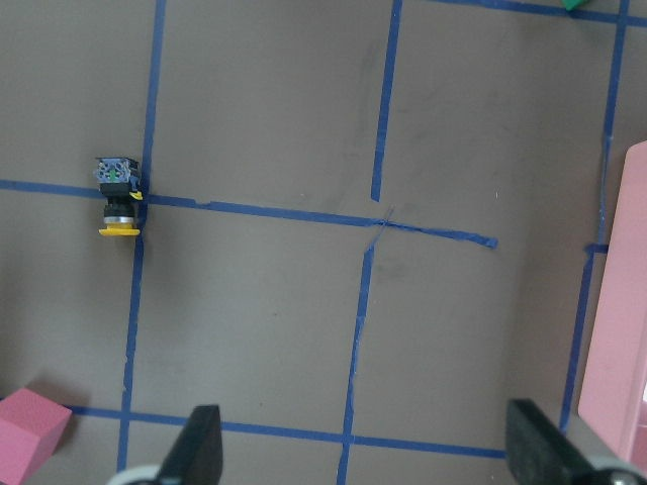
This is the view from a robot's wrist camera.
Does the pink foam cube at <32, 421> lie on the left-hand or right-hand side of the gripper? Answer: Left
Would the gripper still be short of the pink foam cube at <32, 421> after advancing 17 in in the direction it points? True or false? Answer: False
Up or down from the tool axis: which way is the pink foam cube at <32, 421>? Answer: Down
